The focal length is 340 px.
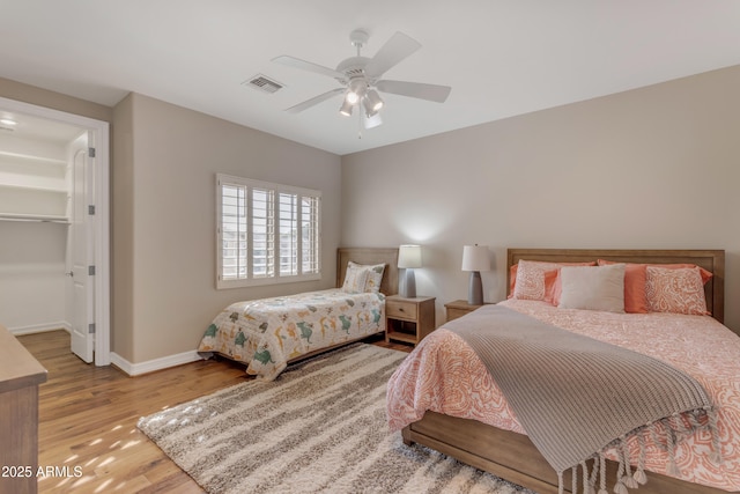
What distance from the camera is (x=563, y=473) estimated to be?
1.54m

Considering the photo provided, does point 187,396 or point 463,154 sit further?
point 463,154

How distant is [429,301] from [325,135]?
2472 mm

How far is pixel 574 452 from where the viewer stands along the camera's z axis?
4.59 feet

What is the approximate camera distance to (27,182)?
445 cm

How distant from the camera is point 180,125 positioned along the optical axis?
137 inches

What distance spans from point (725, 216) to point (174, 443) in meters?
4.34

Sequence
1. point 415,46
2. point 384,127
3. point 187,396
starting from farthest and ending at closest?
point 384,127, point 187,396, point 415,46

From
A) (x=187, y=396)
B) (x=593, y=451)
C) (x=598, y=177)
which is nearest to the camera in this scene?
(x=593, y=451)

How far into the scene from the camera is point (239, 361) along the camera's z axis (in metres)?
3.32

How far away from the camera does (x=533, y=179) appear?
367 centimetres

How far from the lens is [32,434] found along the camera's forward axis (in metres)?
0.81

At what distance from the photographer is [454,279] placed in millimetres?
4234

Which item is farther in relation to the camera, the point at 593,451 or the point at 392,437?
the point at 392,437

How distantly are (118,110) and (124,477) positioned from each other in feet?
10.6

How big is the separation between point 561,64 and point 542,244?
1706 mm

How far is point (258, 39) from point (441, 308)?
338 centimetres

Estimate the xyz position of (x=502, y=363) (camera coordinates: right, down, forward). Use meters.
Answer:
(0.64, 0.57, 1.67)

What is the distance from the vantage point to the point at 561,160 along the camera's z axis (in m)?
3.51

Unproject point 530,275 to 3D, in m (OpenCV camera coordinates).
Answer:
(1.53, 0.28, 3.29)

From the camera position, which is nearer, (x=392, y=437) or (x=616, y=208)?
(x=392, y=437)

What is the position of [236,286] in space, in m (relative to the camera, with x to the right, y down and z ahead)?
(-1.54, 0.45, 3.97)

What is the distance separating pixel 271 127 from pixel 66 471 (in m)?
3.51
